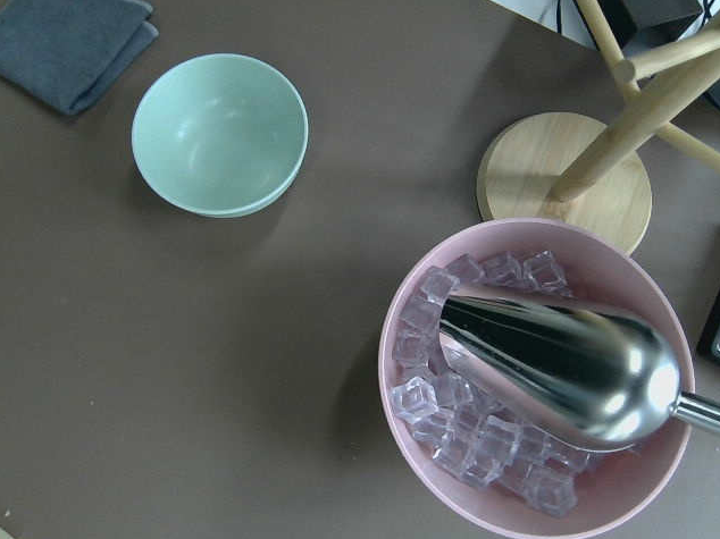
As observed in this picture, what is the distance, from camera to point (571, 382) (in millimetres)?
317

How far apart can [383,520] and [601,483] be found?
15.7 centimetres

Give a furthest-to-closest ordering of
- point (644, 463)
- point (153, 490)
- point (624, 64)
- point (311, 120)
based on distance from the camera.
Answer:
point (311, 120) → point (153, 490) → point (644, 463) → point (624, 64)

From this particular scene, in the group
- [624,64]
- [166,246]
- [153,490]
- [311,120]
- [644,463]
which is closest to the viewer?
[624,64]

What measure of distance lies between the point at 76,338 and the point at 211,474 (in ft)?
0.50

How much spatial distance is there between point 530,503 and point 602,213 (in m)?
0.24

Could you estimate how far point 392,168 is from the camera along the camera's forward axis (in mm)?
462

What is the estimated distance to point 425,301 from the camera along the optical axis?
0.36 m

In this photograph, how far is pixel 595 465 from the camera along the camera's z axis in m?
0.36

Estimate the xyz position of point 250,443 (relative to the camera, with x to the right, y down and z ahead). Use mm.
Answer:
(-84, 134, 405)

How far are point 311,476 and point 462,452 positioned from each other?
0.392 feet

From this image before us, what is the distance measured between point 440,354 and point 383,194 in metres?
0.16

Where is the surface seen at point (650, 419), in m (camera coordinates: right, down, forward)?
(0.171, 0.088, 0.308)

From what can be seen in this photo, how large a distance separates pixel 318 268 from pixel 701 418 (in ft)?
0.93

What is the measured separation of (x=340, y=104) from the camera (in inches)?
18.70

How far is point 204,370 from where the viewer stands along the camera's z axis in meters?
0.42

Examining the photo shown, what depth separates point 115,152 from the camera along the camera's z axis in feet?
1.50

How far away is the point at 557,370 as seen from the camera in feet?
1.05

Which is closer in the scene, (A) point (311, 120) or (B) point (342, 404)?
(B) point (342, 404)

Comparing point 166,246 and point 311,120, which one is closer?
point 166,246

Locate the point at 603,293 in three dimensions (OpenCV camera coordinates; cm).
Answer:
(17.2, 1.7, 37.1)

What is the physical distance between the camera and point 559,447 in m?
0.35

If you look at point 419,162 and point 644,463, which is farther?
point 419,162
